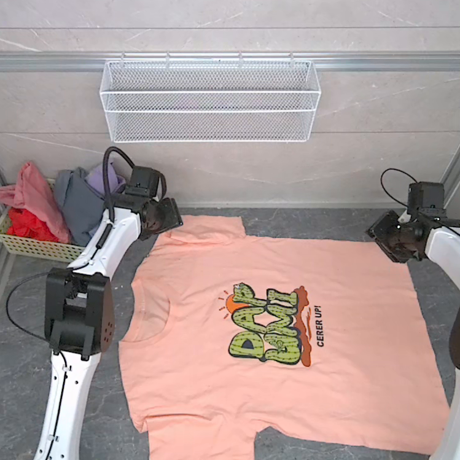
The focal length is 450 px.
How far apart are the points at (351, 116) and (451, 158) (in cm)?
31.2
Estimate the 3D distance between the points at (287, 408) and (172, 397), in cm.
22.9
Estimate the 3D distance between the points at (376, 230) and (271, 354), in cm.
34.0
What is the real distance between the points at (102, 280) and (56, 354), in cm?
13.3
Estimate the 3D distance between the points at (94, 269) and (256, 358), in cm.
43.1
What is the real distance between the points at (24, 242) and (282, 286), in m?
0.625
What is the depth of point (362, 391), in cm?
90.7
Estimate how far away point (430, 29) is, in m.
0.899
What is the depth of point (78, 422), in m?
0.692
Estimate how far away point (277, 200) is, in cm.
125.9
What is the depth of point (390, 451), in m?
0.832
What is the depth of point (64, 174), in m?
1.121
